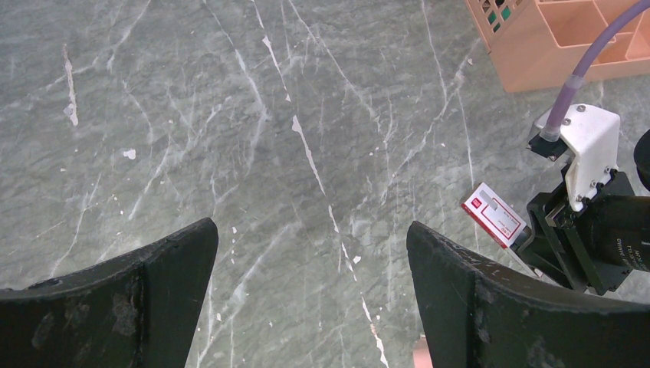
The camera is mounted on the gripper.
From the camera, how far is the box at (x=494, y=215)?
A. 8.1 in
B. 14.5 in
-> B. 14.5 in
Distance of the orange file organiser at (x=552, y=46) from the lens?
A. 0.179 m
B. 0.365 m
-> B. 0.365 m
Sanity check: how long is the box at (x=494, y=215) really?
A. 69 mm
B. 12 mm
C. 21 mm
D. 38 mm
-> A. 69 mm
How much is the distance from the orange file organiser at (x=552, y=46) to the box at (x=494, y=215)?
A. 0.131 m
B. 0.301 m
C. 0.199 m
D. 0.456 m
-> C. 0.199 m
